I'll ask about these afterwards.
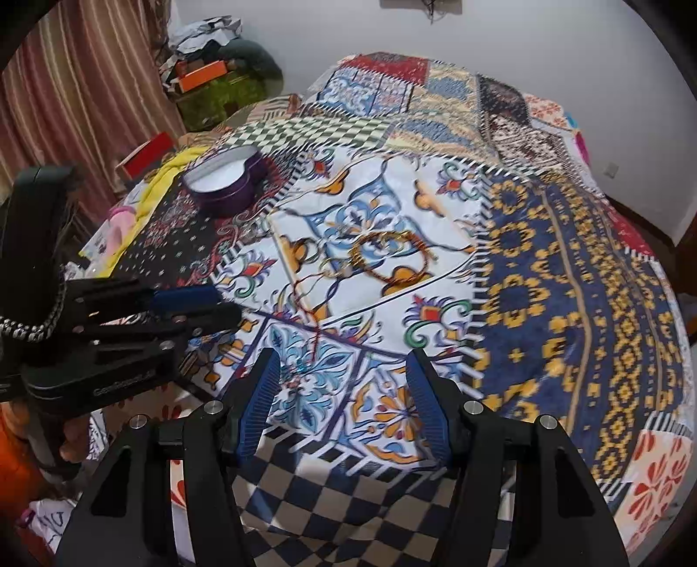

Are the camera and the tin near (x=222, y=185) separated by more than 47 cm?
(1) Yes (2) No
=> 2
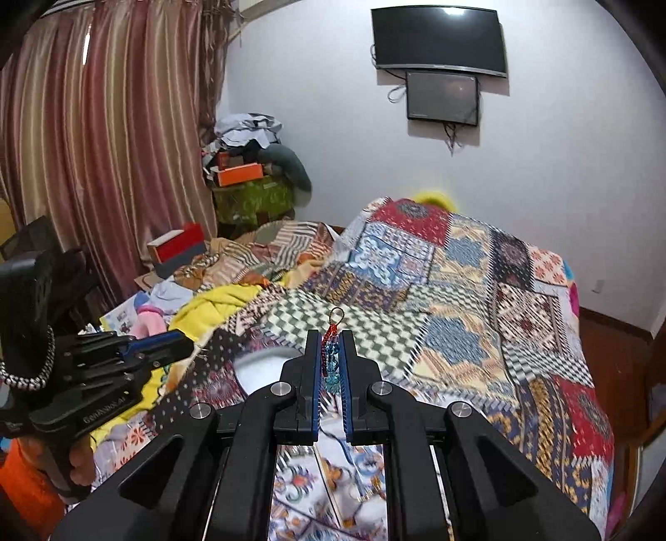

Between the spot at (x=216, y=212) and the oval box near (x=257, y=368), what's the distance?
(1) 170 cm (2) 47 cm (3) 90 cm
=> 1
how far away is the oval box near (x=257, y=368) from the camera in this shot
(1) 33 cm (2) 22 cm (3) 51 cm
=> 1
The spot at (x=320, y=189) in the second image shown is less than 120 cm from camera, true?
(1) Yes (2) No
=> 2
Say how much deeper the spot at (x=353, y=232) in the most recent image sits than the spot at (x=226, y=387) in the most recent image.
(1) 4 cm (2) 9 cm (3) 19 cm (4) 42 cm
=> 4
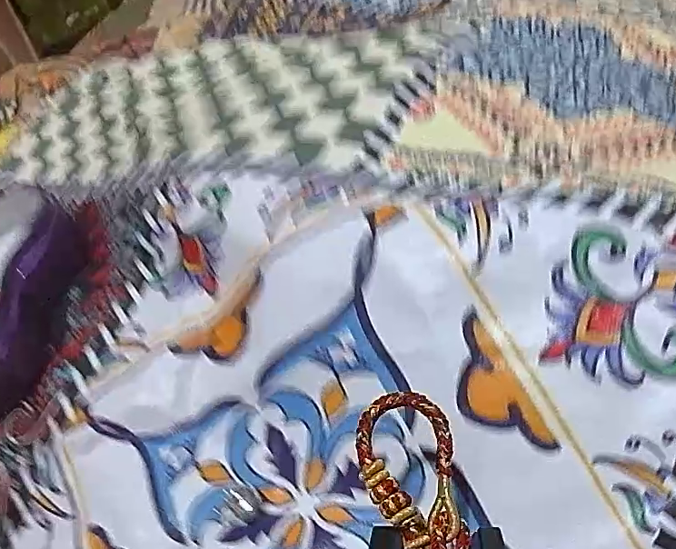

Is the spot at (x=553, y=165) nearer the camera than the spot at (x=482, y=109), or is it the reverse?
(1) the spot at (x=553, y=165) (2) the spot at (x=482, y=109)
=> 1
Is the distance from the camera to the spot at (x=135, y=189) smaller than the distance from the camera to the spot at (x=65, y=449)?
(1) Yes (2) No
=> 2
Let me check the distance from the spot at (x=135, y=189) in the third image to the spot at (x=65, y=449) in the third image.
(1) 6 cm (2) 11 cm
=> 2
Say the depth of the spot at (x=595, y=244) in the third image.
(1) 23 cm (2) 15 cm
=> 2
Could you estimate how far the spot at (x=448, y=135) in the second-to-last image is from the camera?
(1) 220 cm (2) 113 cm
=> 2
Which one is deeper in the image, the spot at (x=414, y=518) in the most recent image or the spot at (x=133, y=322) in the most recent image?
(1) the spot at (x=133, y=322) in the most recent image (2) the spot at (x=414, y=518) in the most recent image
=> 1
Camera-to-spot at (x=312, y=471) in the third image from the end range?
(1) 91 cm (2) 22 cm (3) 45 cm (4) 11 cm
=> 4
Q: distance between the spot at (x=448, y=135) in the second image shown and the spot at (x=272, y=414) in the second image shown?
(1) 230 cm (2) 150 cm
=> 2
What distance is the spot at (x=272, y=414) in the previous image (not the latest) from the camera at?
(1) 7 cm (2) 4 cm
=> 1
